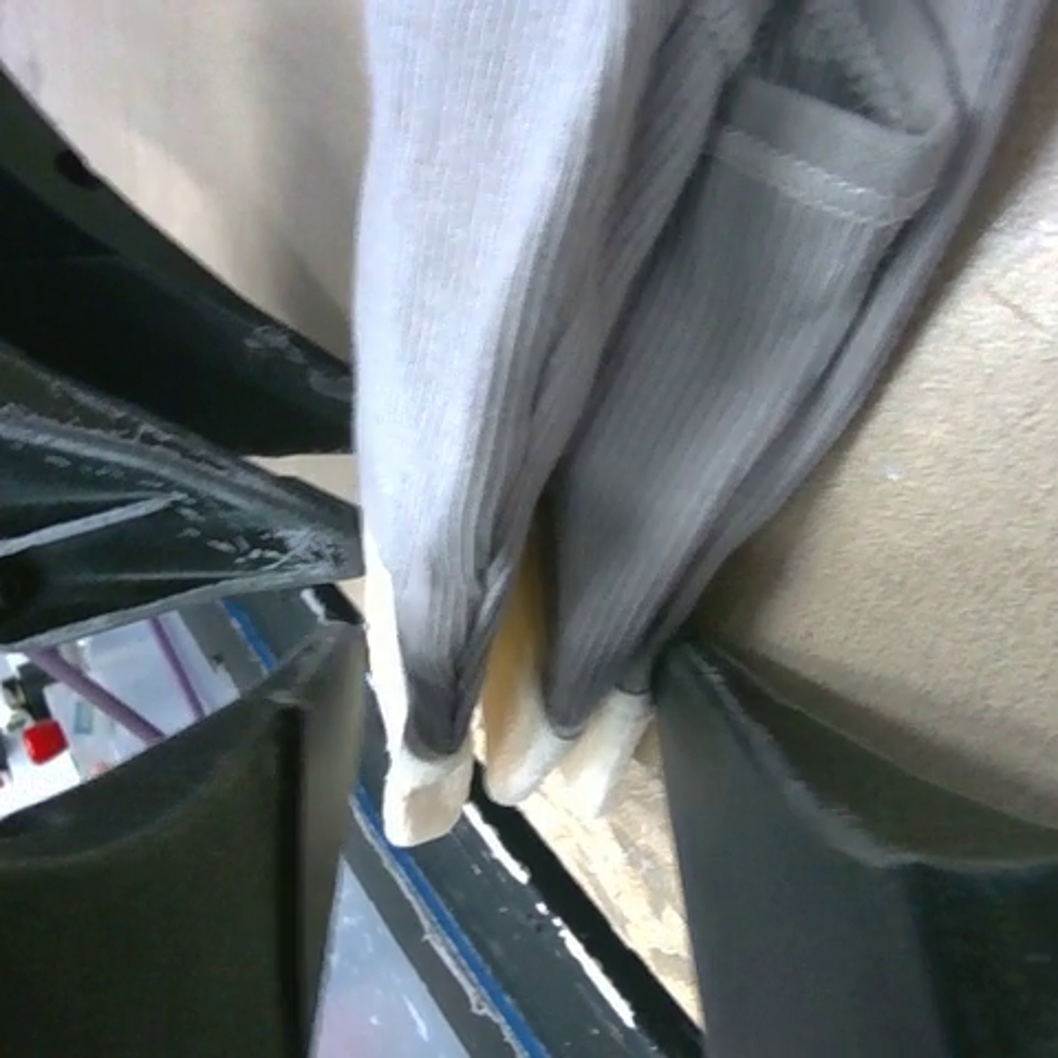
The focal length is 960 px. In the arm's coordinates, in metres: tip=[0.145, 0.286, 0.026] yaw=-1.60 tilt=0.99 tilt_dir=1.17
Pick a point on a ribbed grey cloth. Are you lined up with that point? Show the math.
Ribbed grey cloth: at (668, 177)
Going straight down, the gripper lands at: (510, 642)
Offset right in the picture ≈ 0.023 m
Offset up in the picture ≈ 0.073 m
Picture right, in the arm's axes = (cos(yaw), sin(yaw)) = (cos(-1.60), sin(-1.60)) = (-0.029, -1.000)
Picture up, in the arm's axes = (-sin(yaw), cos(yaw)) = (1.000, -0.029)
Move = offset right * picture right + offset up * picture up = 0.023 * (-0.029, -1.000) + 0.073 * (1.000, -0.029) = (0.072, -0.025) m
Goal = tip + move = (0.145, 0.286) + (0.072, -0.025) = (0.217, 0.261) m
Distance to move = sqrt(0.072^2 + (-0.025)^2) = 0.076 m
Lined up (within 0.02 m)? 0.076 >= 0.02, so no
